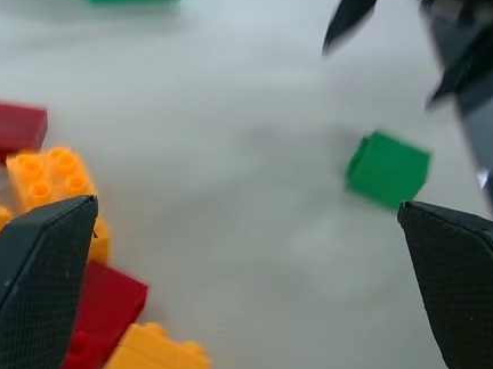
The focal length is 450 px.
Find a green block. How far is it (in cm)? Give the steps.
Location: (388, 171)
Edge pixels: (374, 201), (401, 142)
Size in the image = √((401 − 374)² + (201 − 142)²) = 65 px
True size ≈ 4.2 cm
Depth = focal length × true size / size in the image = 450 × 4.2 / 65 = 29.1 cm
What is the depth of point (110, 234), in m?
0.224
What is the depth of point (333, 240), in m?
0.257
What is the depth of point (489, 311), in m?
0.070
